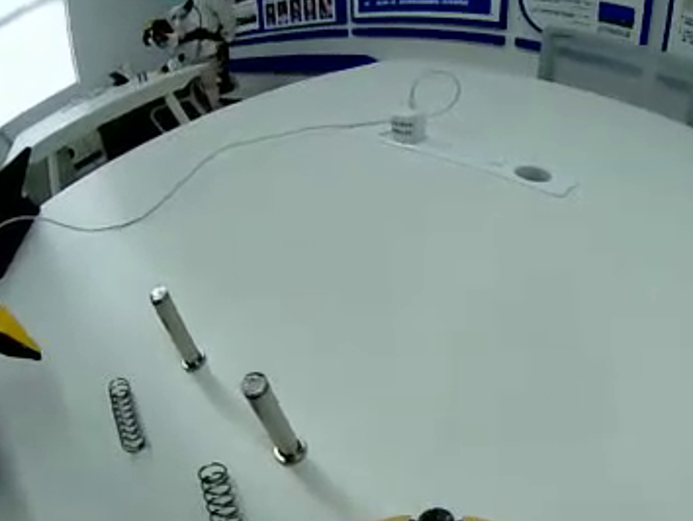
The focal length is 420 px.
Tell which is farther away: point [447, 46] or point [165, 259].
The farther one is point [447, 46].
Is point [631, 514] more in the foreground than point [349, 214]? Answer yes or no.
Yes
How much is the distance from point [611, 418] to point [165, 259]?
Estimated: 14.6 inches.
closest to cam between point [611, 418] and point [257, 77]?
That's point [611, 418].
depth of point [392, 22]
Somewhere near 92.4 inches.
